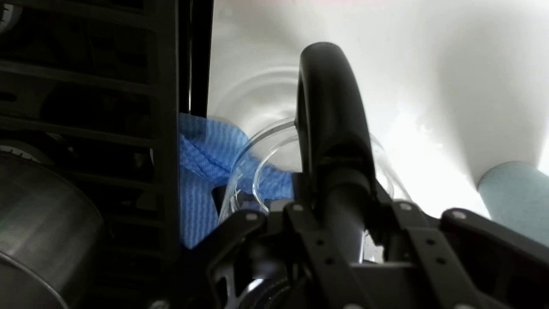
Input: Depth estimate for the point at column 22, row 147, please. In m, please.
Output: 0.327
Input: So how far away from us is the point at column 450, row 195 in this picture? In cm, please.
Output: 34.0
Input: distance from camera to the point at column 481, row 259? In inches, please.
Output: 4.3
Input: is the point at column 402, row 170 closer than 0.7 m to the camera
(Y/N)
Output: Y.
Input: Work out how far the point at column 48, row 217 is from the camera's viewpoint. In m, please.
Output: 0.255
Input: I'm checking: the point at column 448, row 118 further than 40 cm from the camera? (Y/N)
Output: N.
